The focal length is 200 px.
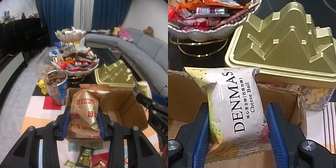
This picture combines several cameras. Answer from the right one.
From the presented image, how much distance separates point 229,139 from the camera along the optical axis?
9.7 centimetres

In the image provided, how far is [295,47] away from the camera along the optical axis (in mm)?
297

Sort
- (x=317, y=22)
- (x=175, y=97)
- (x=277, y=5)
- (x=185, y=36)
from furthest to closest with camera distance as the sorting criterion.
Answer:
(x=277, y=5) → (x=317, y=22) → (x=185, y=36) → (x=175, y=97)

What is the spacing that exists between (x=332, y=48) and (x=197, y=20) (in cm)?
28.9

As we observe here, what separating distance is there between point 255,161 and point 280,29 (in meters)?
0.215

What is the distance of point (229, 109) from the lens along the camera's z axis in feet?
0.331

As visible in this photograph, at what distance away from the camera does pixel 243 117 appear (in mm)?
102

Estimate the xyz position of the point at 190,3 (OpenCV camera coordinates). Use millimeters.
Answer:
(-141, -180, 410)

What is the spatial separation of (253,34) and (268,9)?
13.90 inches

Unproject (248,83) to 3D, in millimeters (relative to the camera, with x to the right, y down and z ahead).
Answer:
(-2, 0, 110)

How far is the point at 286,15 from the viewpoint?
0.928 ft

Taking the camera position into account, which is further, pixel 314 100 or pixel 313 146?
pixel 314 100

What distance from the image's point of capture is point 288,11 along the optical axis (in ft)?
0.917

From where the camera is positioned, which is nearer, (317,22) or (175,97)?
(175,97)

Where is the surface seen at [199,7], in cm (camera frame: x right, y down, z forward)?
(-11.5, -16.8, 40.6)

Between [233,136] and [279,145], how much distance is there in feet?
0.081

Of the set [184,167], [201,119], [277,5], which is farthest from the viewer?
[277,5]

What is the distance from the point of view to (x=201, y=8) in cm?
40.4

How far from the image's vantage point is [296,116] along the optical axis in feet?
0.766

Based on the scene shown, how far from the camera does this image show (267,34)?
311 millimetres

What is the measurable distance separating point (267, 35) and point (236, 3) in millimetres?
167

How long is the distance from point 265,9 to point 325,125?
427mm

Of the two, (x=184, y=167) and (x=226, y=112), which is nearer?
(x=184, y=167)
